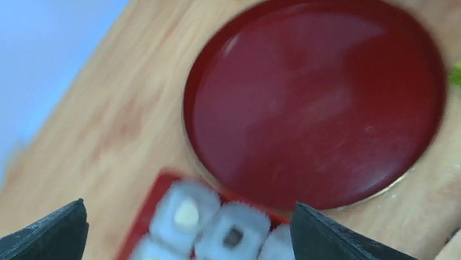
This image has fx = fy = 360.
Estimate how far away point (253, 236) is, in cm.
40.0
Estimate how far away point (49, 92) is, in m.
0.589
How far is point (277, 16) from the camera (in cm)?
49.1
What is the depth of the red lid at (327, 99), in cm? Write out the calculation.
True size ≈ 30.1 cm
Endpoints: (183, 99), (444, 99)
Size in the image = 444 - 183 = 261 px
Distance from the camera = focal length × true size / size in the image = 360 × 30.1 / 261 = 41.5 cm
